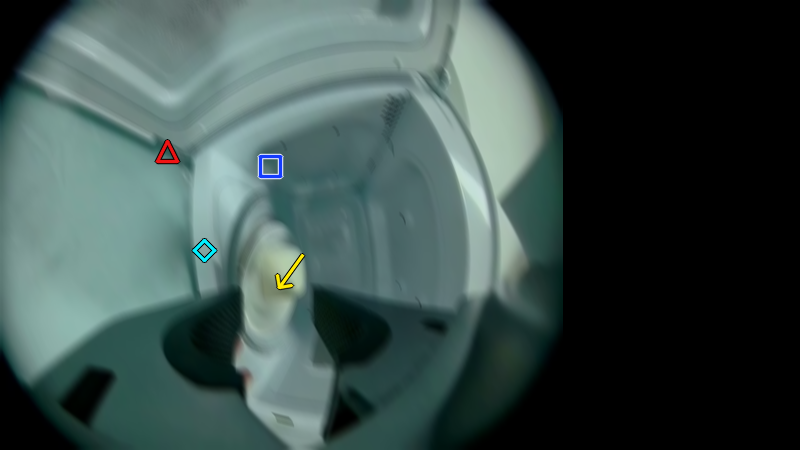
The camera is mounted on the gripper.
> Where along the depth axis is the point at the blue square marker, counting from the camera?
approx. 17.1cm
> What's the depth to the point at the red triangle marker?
approx. 10.5cm
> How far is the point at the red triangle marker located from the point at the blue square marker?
approx. 12.6cm
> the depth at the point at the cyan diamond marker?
approx. 10.6cm
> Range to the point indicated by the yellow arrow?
approx. 13.0cm
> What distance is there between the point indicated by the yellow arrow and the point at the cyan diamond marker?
approx. 8.2cm
